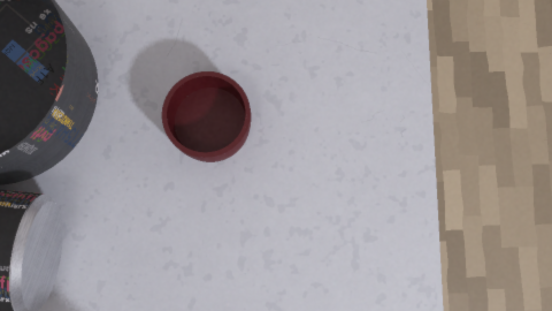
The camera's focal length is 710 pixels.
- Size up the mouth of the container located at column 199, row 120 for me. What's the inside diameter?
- Approximately 5.0 cm.
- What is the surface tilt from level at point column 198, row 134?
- Approximately 0°.
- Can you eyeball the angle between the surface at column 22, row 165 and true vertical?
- Approximately 1°.
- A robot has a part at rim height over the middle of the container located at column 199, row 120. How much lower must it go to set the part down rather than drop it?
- Approximately 2.4 cm.
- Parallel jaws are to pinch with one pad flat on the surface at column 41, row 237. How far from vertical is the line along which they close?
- Approximately 90°.
